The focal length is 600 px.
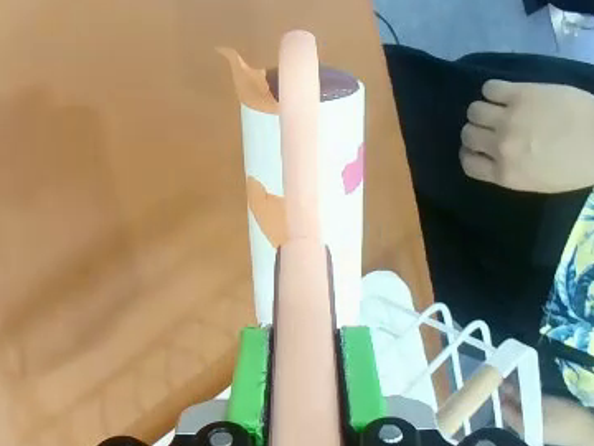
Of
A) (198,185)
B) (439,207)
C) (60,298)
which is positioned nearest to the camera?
(60,298)

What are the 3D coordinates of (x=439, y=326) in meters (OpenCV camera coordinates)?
(0.119, 0.087, 0.486)

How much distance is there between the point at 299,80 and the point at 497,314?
0.481 meters

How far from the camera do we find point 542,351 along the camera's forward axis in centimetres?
54.0

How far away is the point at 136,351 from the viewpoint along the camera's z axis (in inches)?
12.70

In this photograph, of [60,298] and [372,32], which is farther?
[372,32]

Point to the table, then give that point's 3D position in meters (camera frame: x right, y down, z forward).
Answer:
(22, 48), at (-0.122, -0.077, 0.239)

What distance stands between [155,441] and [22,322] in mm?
123

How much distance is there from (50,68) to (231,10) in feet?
0.328

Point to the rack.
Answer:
[466,351]

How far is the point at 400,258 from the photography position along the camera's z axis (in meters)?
0.437

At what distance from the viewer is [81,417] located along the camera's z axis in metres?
0.313

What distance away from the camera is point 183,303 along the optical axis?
333 mm

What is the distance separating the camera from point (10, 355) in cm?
27.7

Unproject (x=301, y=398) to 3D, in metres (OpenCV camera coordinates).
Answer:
(0.001, 0.036, 0.120)

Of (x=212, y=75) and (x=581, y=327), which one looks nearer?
(x=212, y=75)

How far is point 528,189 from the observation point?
0.478 metres

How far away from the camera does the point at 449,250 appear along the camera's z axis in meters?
0.628

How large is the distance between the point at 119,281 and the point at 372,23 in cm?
21.5

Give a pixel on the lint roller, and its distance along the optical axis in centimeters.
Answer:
(301,187), 16.5 centimeters
